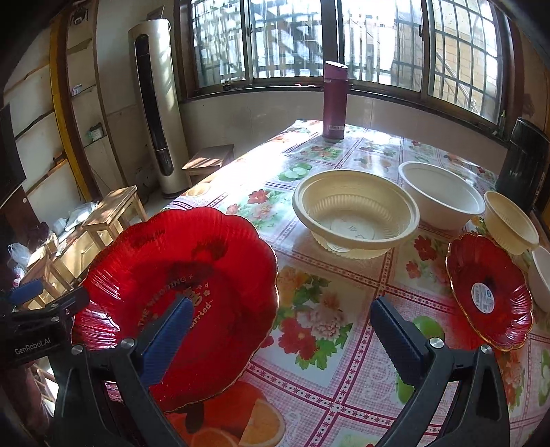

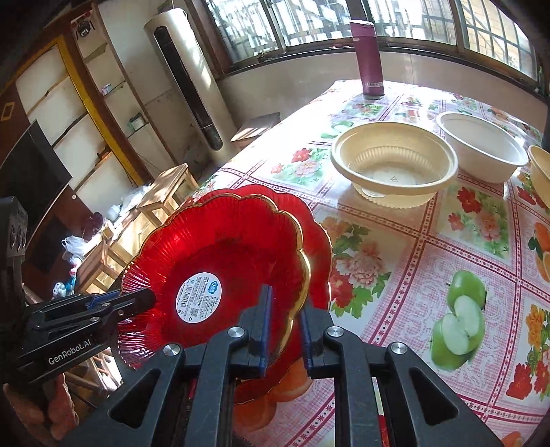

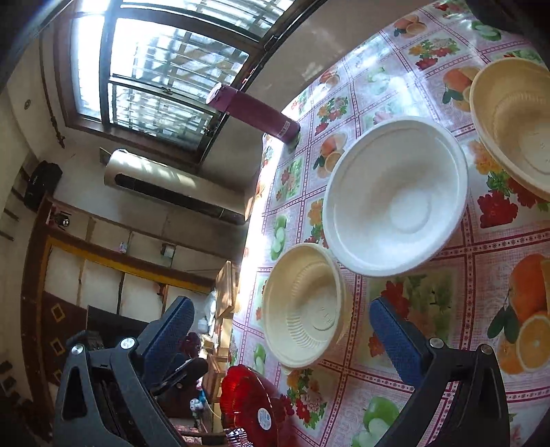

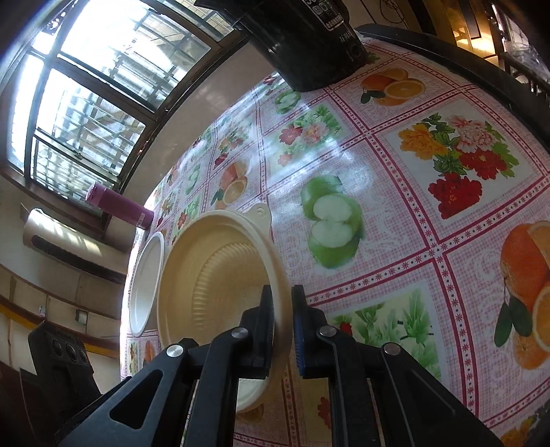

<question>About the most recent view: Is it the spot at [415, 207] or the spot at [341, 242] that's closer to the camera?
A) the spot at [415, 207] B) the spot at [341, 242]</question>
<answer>A)</answer>
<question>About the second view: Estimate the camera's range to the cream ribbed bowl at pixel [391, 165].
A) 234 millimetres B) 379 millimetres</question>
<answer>A)</answer>
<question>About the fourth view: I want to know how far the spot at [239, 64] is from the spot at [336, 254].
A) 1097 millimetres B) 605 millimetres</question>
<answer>A)</answer>
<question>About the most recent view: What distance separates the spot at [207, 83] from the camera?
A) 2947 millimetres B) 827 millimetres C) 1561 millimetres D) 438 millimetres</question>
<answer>B)</answer>
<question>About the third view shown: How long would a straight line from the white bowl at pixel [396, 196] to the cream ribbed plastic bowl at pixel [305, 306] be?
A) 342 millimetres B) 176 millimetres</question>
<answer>B)</answer>
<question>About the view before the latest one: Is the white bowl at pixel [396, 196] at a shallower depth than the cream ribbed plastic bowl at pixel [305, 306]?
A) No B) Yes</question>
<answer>B)</answer>
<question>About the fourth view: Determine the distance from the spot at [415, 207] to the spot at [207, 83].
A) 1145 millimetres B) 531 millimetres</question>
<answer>A)</answer>
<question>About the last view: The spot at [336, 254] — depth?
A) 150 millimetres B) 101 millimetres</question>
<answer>A)</answer>
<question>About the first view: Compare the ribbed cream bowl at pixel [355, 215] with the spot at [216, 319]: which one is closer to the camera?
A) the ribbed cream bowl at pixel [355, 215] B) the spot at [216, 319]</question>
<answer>B)</answer>
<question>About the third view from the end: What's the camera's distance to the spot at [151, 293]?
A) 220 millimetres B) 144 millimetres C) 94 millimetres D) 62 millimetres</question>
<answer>B)</answer>
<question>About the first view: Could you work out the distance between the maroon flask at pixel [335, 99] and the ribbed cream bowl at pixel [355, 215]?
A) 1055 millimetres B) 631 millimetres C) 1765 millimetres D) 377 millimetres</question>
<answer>D)</answer>
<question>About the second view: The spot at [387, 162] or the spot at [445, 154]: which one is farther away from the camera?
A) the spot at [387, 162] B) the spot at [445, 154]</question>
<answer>A)</answer>
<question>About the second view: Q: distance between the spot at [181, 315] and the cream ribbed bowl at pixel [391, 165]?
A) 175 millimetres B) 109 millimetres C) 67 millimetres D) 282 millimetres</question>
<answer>D)</answer>
